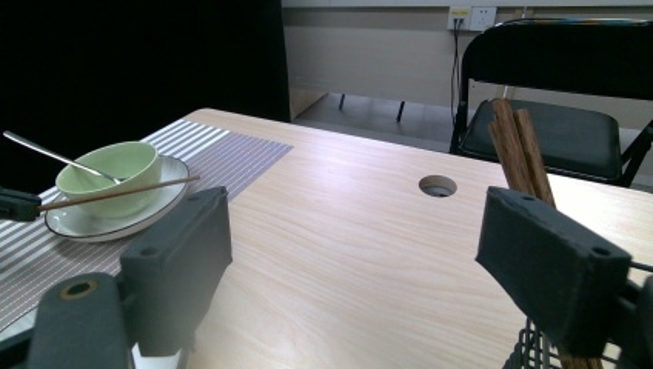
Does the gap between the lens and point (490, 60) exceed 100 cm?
No
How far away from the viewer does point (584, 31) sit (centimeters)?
Seen from the camera, point (584, 31) lies at a depth of 65.8 cm.
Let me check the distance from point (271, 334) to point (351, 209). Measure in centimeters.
Going straight from point (271, 334) to point (351, 209) covers 18.4 cm.
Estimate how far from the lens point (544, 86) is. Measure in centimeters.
In this image, the depth of point (544, 86) is roughly 80.5 cm.
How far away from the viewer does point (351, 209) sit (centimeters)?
The distance from the camera to point (351, 209) is 43.0 cm.
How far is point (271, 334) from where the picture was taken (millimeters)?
Point (271, 334) has a depth from the camera of 302 mm.
